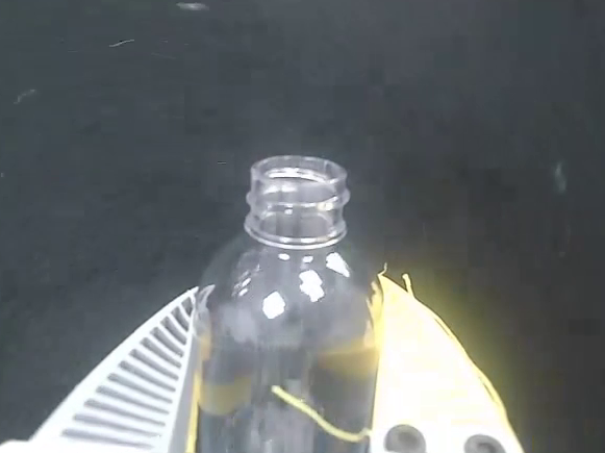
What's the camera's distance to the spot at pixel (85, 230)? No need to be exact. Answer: 21 centimetres
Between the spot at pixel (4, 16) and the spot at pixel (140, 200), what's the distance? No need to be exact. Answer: 12 centimetres
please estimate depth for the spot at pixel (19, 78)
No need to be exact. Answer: 22 centimetres
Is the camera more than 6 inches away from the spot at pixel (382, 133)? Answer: yes
